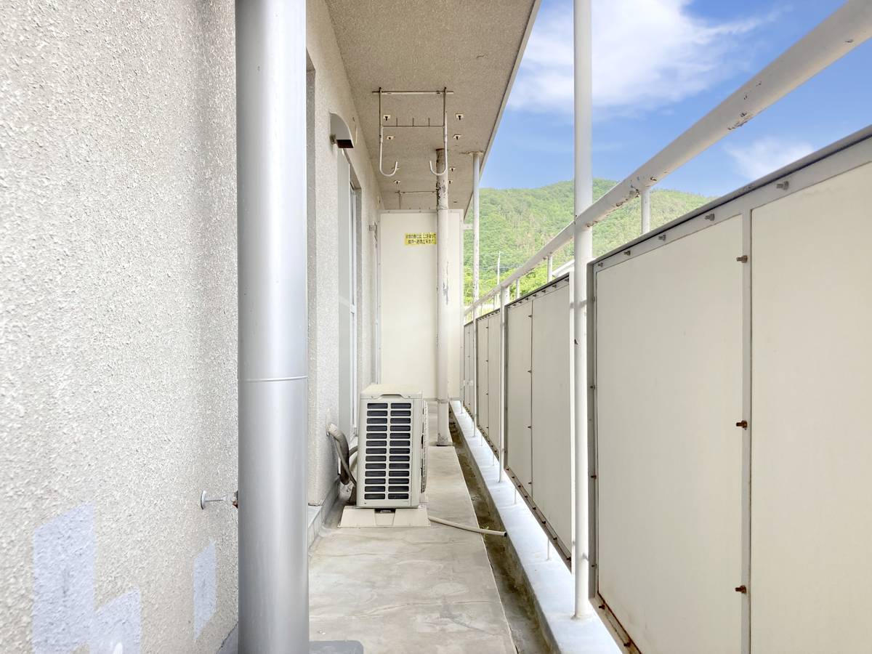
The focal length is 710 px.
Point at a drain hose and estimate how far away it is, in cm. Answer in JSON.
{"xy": [466, 527], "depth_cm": 327.4}
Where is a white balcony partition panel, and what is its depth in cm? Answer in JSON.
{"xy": [552, 408], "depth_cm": 257.0}
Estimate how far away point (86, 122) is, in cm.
164.4
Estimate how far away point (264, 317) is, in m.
1.94
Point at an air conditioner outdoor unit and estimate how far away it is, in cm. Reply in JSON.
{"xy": [392, 447], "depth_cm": 345.0}
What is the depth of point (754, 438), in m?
1.56
